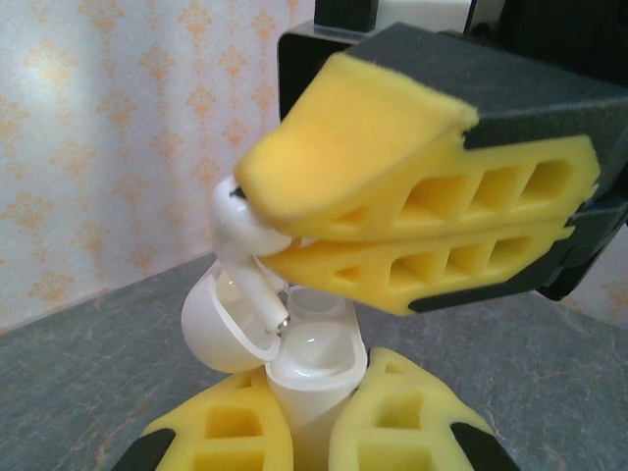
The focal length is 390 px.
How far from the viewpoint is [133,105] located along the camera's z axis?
1.911 feet

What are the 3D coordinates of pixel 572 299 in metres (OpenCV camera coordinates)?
(0.474, 0.114, 0.689)

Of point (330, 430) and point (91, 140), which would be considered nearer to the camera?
point (330, 430)

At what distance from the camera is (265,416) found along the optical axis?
2.56 inches

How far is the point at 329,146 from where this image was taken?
2.55 inches

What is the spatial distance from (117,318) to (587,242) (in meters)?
0.613

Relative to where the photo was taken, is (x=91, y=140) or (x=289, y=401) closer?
(x=289, y=401)

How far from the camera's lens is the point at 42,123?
0.504m

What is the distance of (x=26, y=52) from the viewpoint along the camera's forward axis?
0.469 meters

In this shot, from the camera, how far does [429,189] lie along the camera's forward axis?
7.0cm

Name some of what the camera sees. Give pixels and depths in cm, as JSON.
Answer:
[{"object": "earbud", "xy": [235, 236], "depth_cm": 6.4}, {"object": "open case", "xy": [311, 359], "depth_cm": 7.9}, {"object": "lid", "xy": [218, 328], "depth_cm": 6.8}]

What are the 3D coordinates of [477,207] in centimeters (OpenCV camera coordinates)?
(3.2, -0.5, 7.2)

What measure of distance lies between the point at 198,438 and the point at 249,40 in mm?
743

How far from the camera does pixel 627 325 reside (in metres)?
0.644

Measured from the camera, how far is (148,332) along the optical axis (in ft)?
1.806

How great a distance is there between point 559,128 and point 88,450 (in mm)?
481

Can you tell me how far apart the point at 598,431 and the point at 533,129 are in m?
0.532

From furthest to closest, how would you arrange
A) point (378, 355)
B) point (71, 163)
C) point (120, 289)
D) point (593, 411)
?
point (120, 289)
point (71, 163)
point (593, 411)
point (378, 355)
